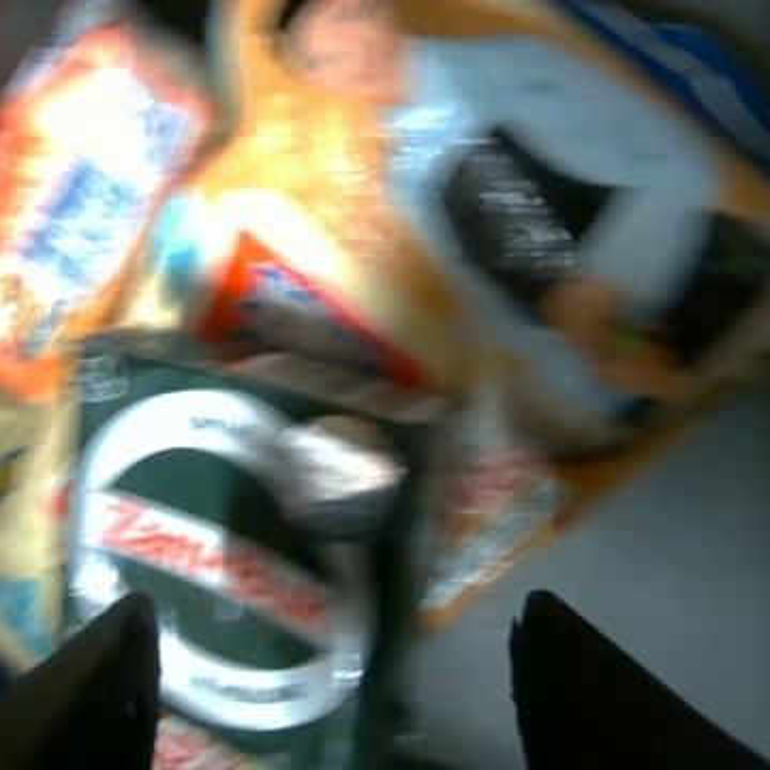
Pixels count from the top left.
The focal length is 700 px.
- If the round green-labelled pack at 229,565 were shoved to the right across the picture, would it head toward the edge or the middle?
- The middle
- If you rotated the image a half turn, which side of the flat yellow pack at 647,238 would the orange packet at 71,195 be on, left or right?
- Right
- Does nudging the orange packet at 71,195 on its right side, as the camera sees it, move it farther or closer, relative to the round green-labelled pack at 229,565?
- Farther
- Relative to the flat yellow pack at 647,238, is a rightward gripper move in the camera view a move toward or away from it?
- Toward
